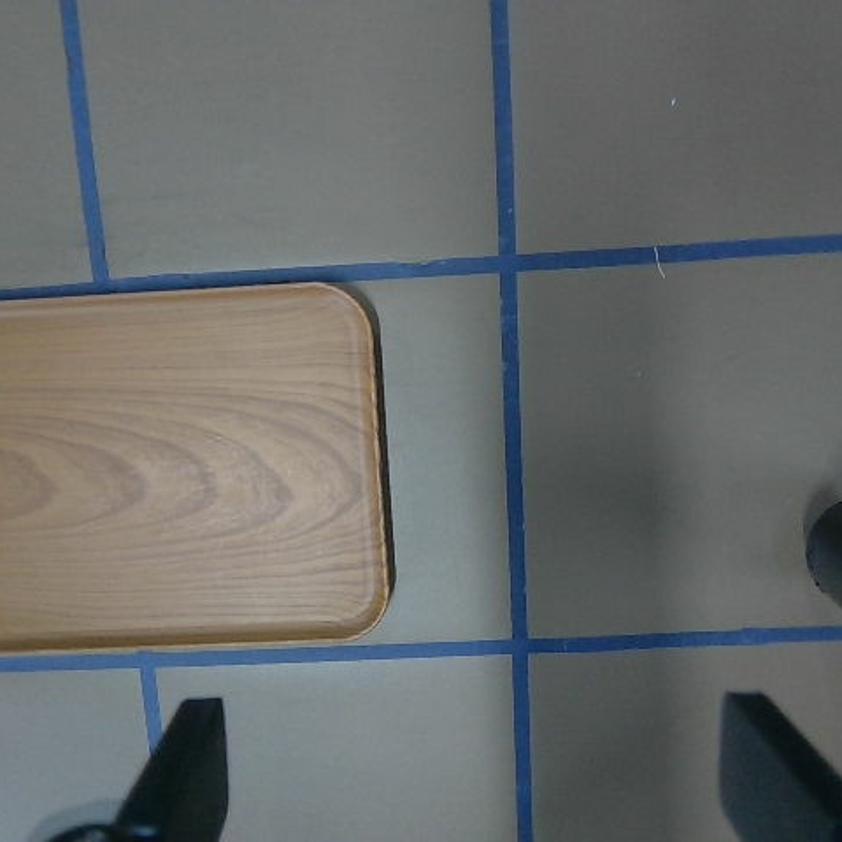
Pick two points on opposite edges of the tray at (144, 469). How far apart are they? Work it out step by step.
Physical size ≈ 22.4 cm
Edge pixels: (118, 296), (138, 646)
Size in pixels = sqrt((138 - 118)^2 + (646 - 296)^2) = 351 px
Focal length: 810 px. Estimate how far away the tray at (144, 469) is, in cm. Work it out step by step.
Depth = focal length * physical size / size in pixels = 810 * 22.4 / 351 = 51.7 cm
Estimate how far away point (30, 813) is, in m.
0.55
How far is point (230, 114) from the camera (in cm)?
46.7
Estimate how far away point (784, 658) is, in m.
0.51
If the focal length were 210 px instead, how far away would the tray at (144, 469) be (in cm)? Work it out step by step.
Depth = focal length * physical size / size in pixels = 210 * 22.4 / 351 = 13.4 cm
